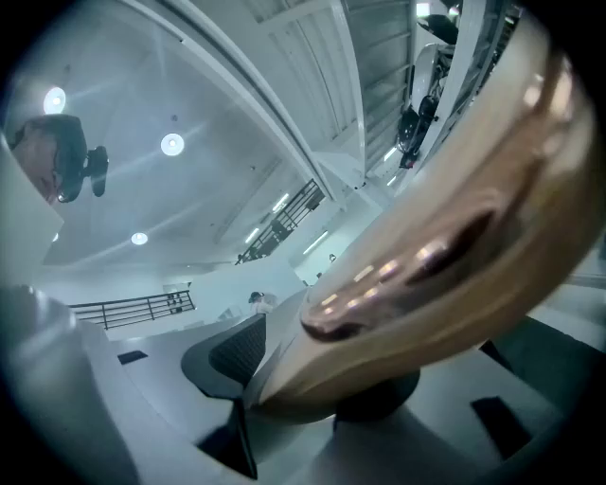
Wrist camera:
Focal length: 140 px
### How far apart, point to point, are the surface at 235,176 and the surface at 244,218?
Approximately 240 centimeters.

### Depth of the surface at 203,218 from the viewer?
Approximately 548 centimeters.

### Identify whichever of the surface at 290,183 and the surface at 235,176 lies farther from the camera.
The surface at 290,183.

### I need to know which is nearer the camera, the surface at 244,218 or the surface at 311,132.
The surface at 311,132.

